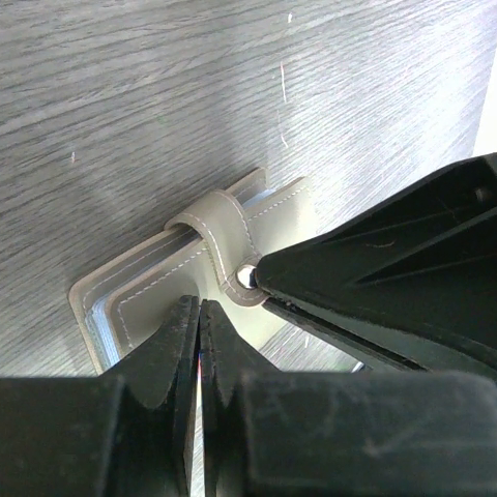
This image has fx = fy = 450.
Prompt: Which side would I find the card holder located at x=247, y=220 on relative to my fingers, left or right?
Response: right

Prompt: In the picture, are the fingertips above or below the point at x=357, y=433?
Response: above

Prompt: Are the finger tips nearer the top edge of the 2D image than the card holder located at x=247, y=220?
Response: no

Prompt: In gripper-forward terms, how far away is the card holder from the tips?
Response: 3.0 centimetres

